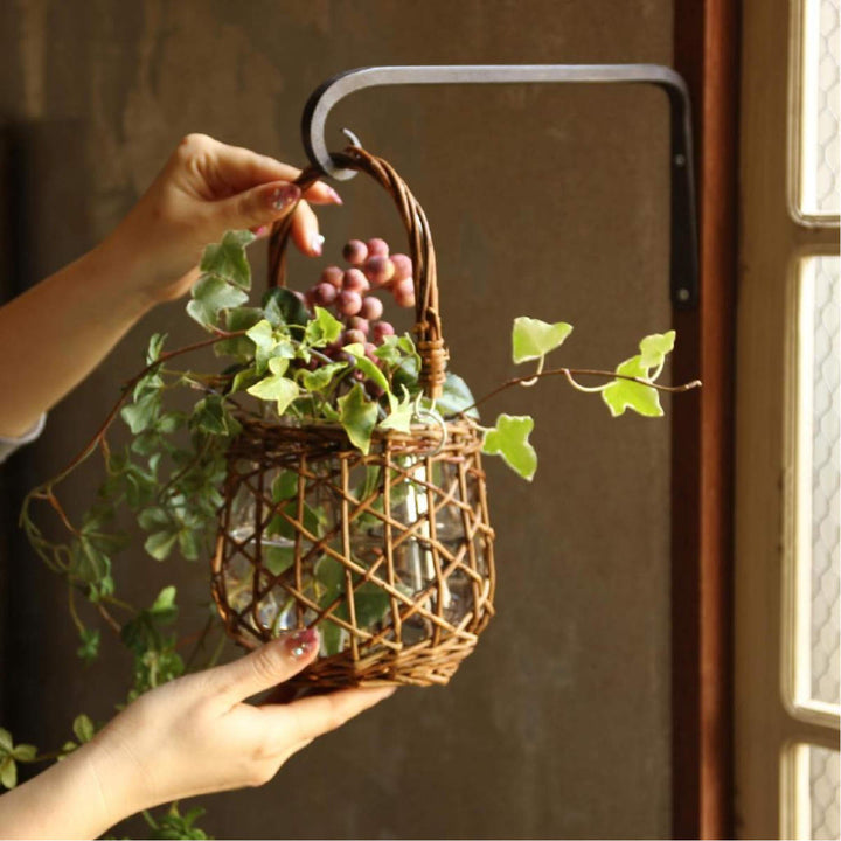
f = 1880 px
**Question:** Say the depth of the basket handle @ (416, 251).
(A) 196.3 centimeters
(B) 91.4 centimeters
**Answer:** B

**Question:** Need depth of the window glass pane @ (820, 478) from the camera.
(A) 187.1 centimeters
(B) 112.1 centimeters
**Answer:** B

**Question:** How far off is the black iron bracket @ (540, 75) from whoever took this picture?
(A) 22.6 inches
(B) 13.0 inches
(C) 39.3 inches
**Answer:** C

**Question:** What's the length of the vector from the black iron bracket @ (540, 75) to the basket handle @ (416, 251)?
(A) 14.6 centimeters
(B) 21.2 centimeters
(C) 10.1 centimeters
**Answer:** A

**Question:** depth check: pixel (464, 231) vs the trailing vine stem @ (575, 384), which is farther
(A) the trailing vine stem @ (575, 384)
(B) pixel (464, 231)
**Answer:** B

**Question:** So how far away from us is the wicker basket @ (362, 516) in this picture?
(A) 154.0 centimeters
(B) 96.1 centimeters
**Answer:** B

